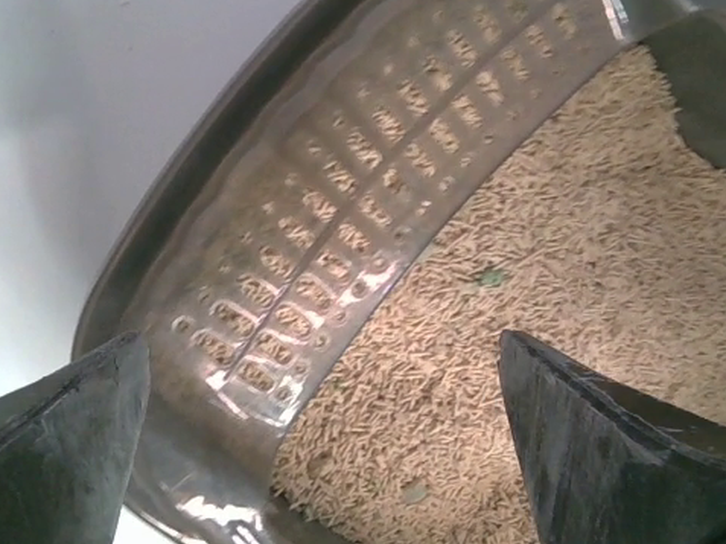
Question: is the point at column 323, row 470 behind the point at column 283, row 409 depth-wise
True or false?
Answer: true

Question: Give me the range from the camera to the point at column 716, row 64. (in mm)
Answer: 207 millimetres

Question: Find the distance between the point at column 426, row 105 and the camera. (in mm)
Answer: 164 millimetres

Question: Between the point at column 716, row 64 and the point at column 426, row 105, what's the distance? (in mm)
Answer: 114 millimetres

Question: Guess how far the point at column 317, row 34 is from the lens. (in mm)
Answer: 162 millimetres

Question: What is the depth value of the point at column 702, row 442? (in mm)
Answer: 82 millimetres

